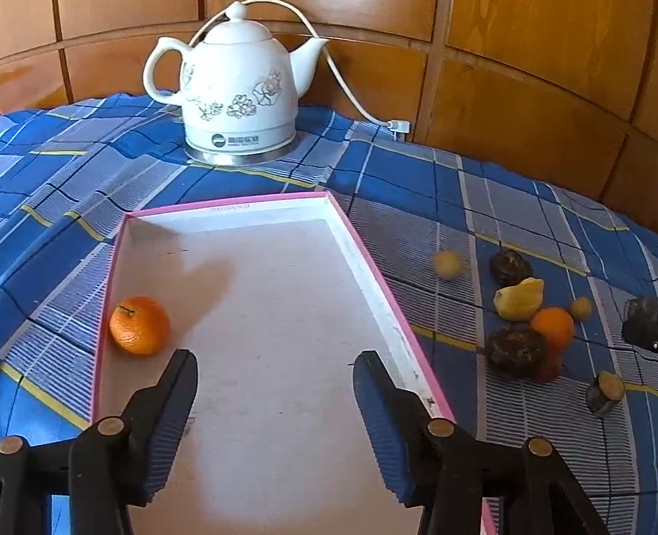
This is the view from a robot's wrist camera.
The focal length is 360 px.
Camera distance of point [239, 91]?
Around 35.4 centimetres

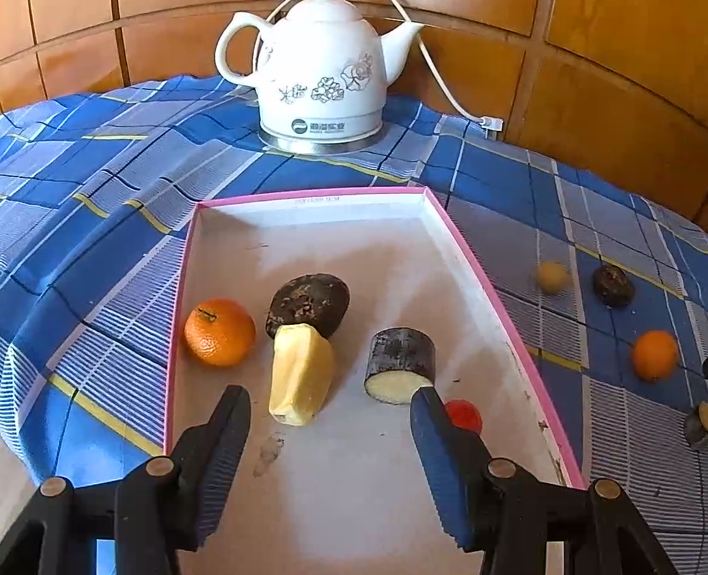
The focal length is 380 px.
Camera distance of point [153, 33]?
Around 53.1 centimetres

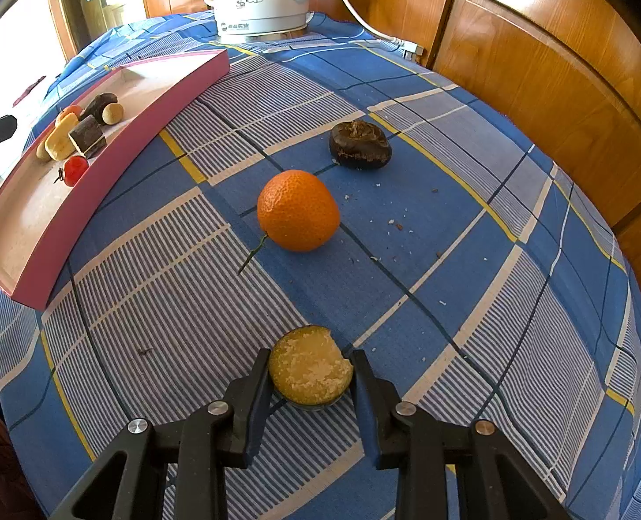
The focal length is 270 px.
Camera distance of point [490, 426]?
Around 5.9 centimetres

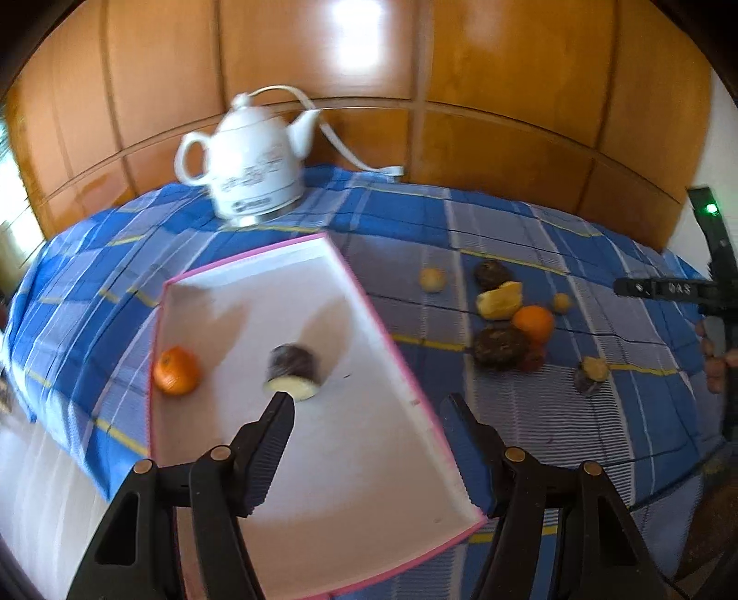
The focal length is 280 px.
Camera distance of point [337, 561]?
Around 12.5 centimetres

